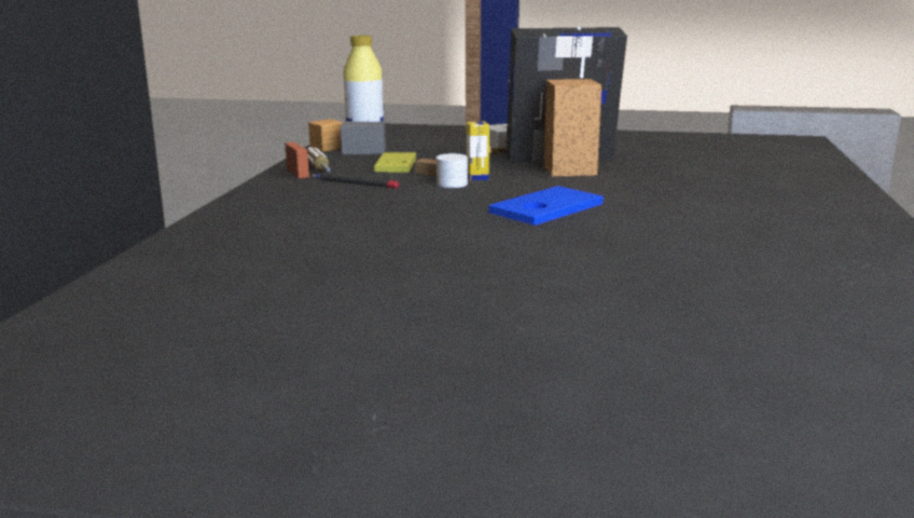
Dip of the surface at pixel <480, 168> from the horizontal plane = 90 degrees
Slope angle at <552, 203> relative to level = 1 degree
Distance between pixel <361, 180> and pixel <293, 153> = 10 cm
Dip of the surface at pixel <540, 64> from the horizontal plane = 78 degrees
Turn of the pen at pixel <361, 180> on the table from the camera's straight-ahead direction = 65 degrees
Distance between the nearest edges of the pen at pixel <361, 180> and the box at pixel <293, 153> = 1 cm
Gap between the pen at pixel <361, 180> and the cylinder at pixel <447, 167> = 5 cm
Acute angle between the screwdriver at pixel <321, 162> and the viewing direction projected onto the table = 21 degrees
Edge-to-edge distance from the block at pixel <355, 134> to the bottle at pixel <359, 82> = 4 cm
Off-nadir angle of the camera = 71 degrees
